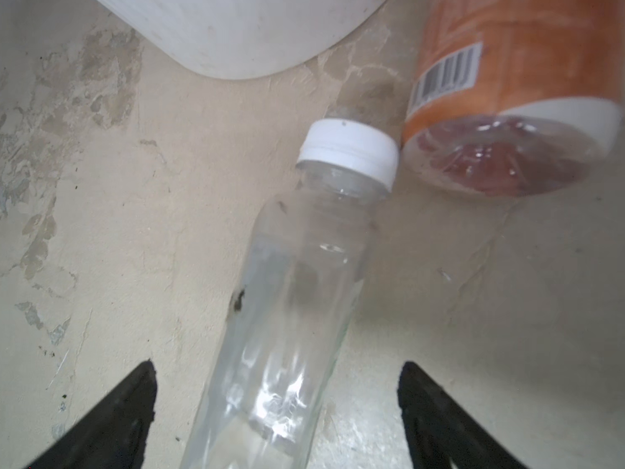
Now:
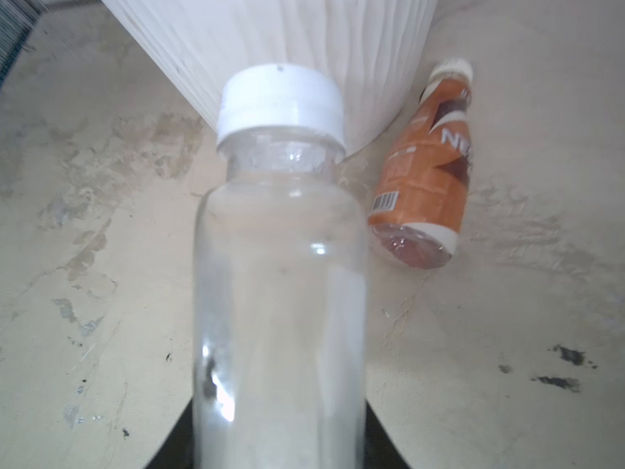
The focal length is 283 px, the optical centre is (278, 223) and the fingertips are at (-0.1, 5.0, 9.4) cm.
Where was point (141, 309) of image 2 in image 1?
[109, 306]
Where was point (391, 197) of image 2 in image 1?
[464, 60]
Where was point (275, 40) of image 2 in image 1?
out of view
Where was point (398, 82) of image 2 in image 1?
out of view
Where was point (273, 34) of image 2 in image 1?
out of view
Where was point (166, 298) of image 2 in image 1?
[134, 288]
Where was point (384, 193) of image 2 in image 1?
[445, 56]
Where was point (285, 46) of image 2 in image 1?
out of view
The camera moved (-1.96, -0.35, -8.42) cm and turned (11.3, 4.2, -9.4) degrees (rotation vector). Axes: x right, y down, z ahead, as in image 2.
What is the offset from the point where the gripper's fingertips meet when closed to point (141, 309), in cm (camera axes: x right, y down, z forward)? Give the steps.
In image 1: (109, 306)
Lens distortion: small
Corrected for the turn = (109, 306) rotated by (-11.3, -4.2, 9.4) degrees = (47, 342)
Shift in x = 47 - 141 = -94 px
Pixels from centre = 47 - 278 = -231 px
Depth = (focal length * move right - pixels from centre * move ahead) / shift = (283 * (-1.96) - (-231) * (-8.42)) / (-94) = (-554.68 - 1945.02) / (-94) = -2499.7 / (-94) = 26.6 cm
Right of the camera ~ -12.9 cm
Down from the camera ~ 7.6 cm
Offset = (right, down, depth) - fingertips = (-12.9, 7.6, 26.6) - (-0.1, 5.0, 9.4) = (-12.8, 2.6, 17.2) cm
Between the fingers? no
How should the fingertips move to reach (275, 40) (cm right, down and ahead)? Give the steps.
In image 1: out of view, so can't triangulate
Depth by eye ~ 13.6 cm
Right of the camera ~ -0.2 cm
Down from the camera ~ -8.3 cm
Offset = (right, down, depth) - fingertips = (-0.2, -8.3, 13.6) - (-0.1, 5.0, 9.4) = (-0.1, -13.3, 4.2) cm
Between the fingers? no
